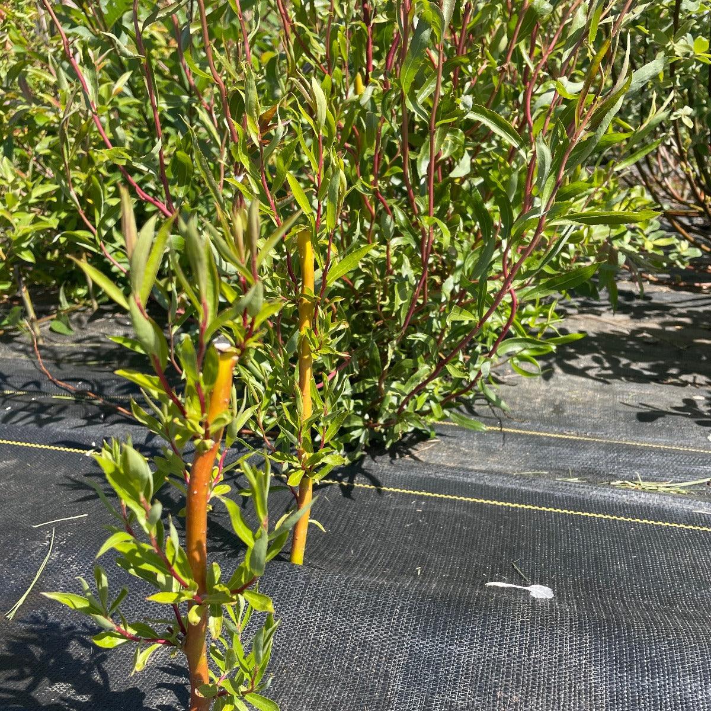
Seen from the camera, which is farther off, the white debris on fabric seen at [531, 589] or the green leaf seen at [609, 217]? the white debris on fabric
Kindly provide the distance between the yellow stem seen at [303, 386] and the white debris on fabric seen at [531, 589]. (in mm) 243 millimeters
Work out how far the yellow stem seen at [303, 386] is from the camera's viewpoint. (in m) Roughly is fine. 0.88 meters
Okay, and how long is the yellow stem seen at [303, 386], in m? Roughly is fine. 0.25 meters
